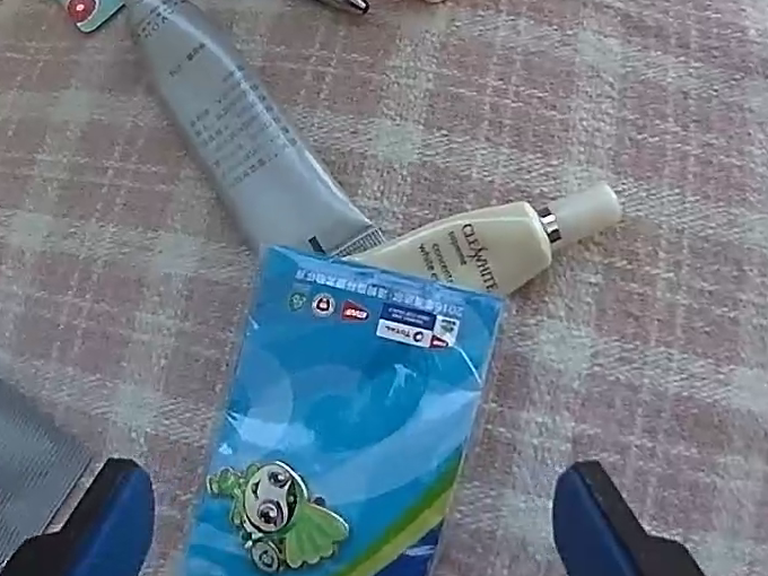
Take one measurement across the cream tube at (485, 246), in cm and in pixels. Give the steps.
Real span ~ 1.9 cm
Endpoints: (477, 209), (497, 295)
Span in pixels = sqrt((497 - 477)**2 + (295 - 209)**2) = 88 px
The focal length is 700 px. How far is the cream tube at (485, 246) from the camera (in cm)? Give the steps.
Depth = focal length * real span / span in pixels = 700 * 1.9 / 88 = 15.1 cm
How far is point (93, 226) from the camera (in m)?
0.179
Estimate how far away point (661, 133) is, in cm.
16.1
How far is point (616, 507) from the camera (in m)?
0.096
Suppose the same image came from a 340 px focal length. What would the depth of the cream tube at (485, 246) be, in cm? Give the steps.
Depth = focal length * real span / span in pixels = 340 * 1.9 / 88 = 7.3 cm
